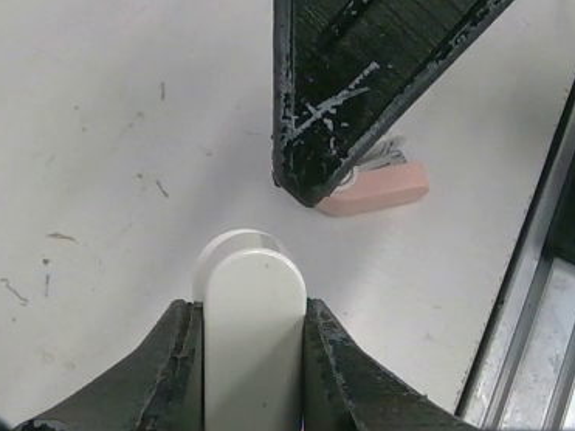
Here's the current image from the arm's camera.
Q: does the surface at (11,47) sit further than 500 millimetres away from the lens
Write 1 for yes and 0 for no.
A: 0
Q: does the surface at (543,408) sit further than 400 millimetres away from the lens
Write 1 for yes and 0 for no.
A: 0
Q: does the surface at (361,96) sit further than 210 millimetres away from the lens
Write 1 for yes and 0 for no.
A: 0
Q: does the surface at (182,155) sit further than 500 millimetres away from the lens
Write 1 for yes and 0 for no.
A: 0
Q: does the surface at (569,425) sit further than 700 millimetres away from the lens
Write 1 for yes and 0 for no.
A: 0
Q: does the surface at (225,78) sit further than 900 millimetres away from the lens
Write 1 for yes and 0 for no.
A: 0
